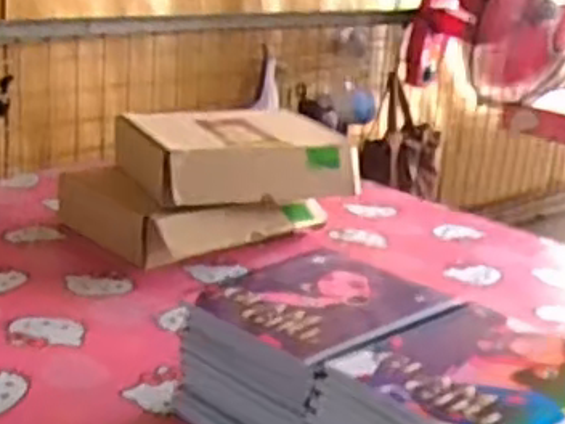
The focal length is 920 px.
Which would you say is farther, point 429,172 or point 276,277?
point 429,172

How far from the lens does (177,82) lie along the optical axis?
5.645ft

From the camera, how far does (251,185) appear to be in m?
1.18

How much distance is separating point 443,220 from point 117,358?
0.67 meters

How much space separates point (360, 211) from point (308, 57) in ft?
2.04

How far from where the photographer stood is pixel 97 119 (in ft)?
5.35

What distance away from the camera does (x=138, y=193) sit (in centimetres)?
116.5

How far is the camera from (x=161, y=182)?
1138mm

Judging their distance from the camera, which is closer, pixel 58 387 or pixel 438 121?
pixel 58 387

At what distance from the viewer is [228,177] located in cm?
115.1

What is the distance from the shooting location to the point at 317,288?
0.81 m

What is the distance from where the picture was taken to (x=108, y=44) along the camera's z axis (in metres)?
1.59

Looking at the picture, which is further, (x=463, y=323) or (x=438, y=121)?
(x=438, y=121)

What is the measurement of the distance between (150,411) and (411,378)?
10.76 inches

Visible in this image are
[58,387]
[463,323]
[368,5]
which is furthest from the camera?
[368,5]

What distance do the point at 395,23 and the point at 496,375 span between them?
1535mm

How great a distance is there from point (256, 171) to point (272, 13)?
770 millimetres

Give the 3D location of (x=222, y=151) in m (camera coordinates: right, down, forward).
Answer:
(-0.075, -0.075, 1.139)

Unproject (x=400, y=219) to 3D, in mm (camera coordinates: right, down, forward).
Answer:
(174, 10, 1395)

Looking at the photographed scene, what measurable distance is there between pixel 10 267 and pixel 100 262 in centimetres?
10.8

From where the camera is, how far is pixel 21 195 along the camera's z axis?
1360 millimetres

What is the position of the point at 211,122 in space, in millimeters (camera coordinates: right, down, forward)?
(-98, -122, 1253)

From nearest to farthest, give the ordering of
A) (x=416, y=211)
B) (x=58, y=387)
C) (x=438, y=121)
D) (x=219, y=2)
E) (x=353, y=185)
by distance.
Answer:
(x=58, y=387), (x=353, y=185), (x=416, y=211), (x=219, y=2), (x=438, y=121)
